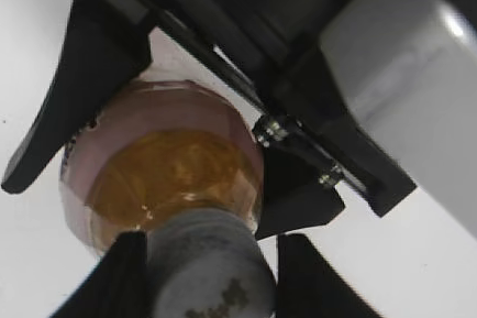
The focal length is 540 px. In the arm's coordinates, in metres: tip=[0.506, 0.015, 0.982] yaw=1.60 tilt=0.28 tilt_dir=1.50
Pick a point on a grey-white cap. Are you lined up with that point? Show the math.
Grey-white cap: at (209, 300)
Going straight down, the gripper lands at: (214, 278)
Error right in the image ≈ -0.006 m
Error up in the image ≈ 0.005 m (measured parallel to the ground, though from here the point appears below the landing spot)
Image right, in the arm's axes = (cos(yaw), sin(yaw)) = (cos(1.60), sin(1.60)) = (-0.029, 1.000)
Image up, in the arm's axes = (-sin(yaw), cos(yaw)) = (-1.000, -0.029)
Move = error right × image right + error up × image up = -0.006 × (-0.029, 1.000) + 0.005 × (-1.000, -0.029) = (-0.005, -0.006) m
Goal = tip + move = (0.506, 0.015) + (-0.005, -0.006) = (0.501, 0.009) m
Length of the move = √((-0.005)² + (-0.006)²) = 0.008 m
Lined up (within 0.02 m)? 0.008 < 0.02, so yes
